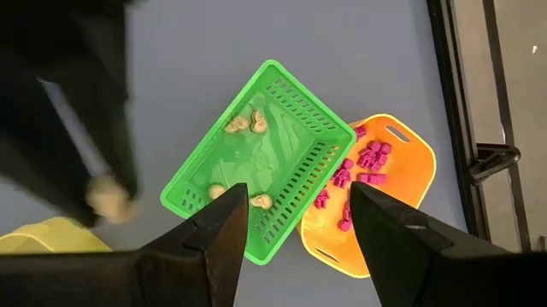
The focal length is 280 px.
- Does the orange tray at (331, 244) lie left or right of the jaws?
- My answer: right.
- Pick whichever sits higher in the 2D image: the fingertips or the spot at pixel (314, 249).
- The fingertips are higher in the 2D image.
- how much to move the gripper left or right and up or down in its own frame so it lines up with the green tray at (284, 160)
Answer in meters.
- It's 0.002 m right and 0.058 m down in the gripper's frame.
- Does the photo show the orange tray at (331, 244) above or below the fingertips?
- The orange tray at (331, 244) appears below the fingertips in the photo.
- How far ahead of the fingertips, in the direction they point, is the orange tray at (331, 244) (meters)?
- Around 0.166 m forward.
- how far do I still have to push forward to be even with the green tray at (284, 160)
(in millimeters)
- The green tray at (284, 160) is 185 mm ahead.
